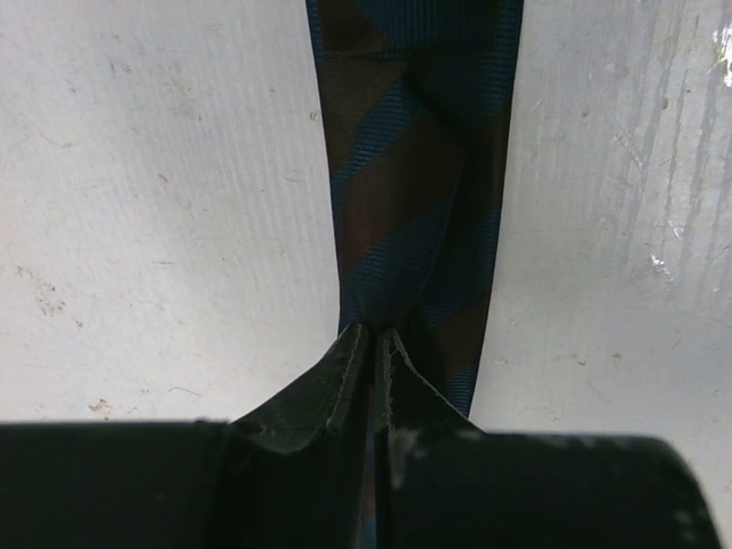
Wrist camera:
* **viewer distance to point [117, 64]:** 16.2 cm
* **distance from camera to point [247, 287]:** 19.1 cm
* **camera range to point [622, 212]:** 13.5 cm
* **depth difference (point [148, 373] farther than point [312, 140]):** 8.0 cm
